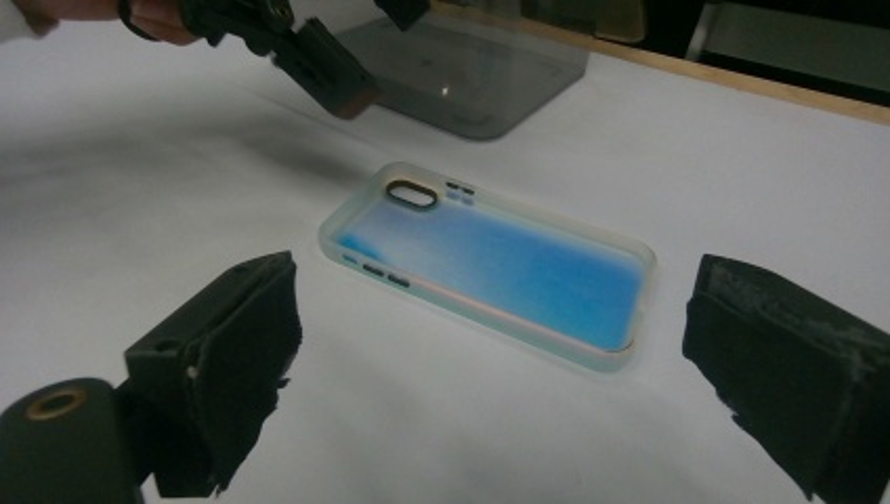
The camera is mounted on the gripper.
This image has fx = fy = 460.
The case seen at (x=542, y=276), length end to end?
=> 6.1 inches.
